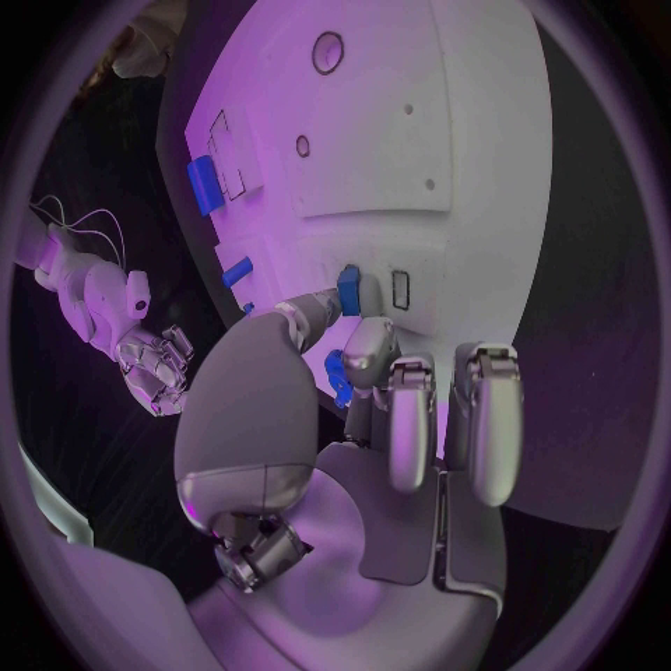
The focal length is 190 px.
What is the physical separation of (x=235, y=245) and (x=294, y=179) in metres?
0.139

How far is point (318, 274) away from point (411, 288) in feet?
0.268

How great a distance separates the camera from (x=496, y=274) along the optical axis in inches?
3.36

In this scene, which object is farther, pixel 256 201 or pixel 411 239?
pixel 256 201

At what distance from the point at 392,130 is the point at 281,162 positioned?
0.291ft

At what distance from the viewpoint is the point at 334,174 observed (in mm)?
105

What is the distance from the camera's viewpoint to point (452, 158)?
0.068 metres

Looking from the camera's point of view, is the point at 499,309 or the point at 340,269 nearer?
the point at 499,309

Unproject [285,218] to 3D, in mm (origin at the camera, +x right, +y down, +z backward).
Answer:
(-46, -82, -152)

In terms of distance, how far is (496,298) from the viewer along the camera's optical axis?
9.2cm

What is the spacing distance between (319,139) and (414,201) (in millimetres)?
67

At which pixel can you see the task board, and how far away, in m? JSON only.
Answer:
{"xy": [474, 155], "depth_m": 0.062}

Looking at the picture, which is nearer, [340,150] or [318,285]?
[340,150]

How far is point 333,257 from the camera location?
0.147 meters

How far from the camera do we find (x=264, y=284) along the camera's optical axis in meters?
0.221

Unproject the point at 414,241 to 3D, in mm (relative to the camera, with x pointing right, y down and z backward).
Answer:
(45, -46, -105)

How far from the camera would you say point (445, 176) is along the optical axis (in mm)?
75

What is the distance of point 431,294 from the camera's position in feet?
0.384
